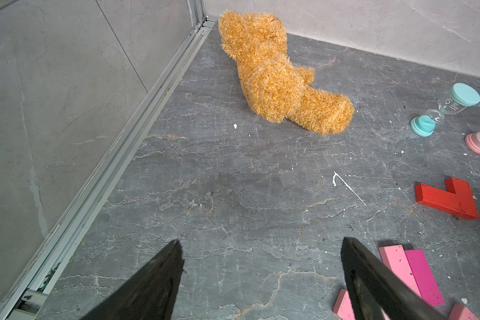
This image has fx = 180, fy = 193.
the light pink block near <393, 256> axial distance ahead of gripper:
104mm.
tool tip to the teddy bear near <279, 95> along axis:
151mm.
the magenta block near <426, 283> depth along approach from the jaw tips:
80mm.
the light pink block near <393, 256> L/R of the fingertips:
Right.
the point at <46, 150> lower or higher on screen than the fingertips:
Higher.
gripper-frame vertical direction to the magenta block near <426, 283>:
Down.
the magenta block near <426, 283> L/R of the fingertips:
Right.
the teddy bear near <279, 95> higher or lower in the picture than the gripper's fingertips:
Higher.
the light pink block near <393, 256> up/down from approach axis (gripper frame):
Down 155mm.
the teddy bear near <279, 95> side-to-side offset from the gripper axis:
Right 19mm.
